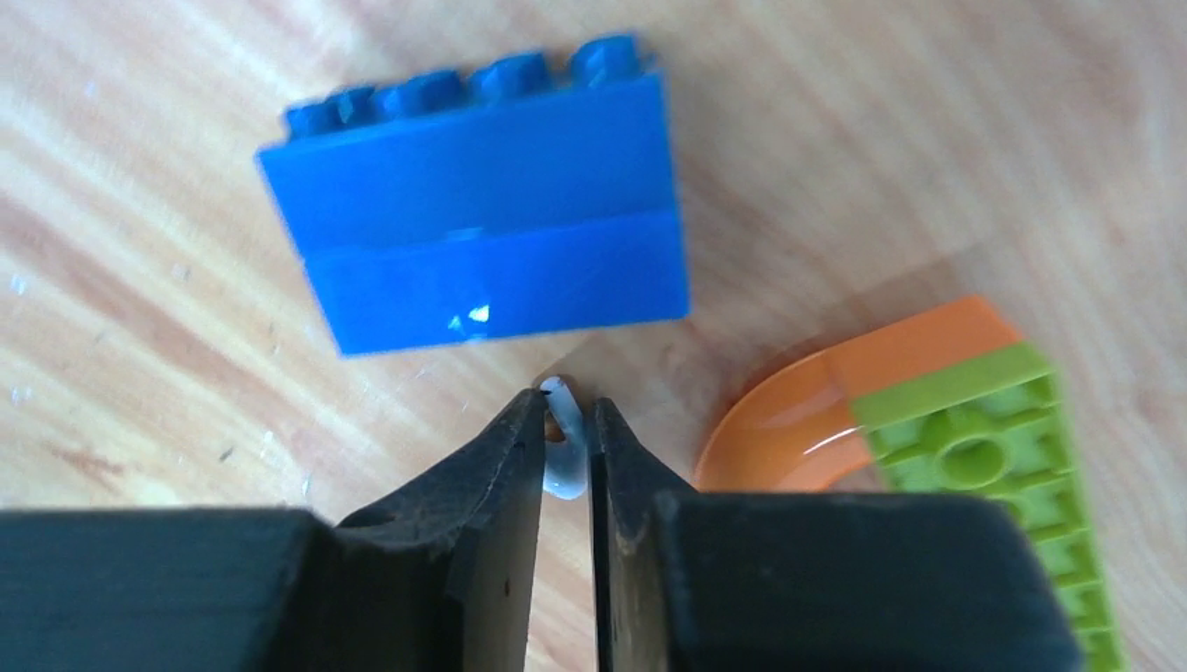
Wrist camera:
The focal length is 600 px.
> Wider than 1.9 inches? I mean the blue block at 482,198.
Yes
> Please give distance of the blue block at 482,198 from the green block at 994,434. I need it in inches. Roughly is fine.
They're about 4 inches apart.
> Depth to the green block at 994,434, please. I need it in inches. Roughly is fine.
About 4 inches from the camera.
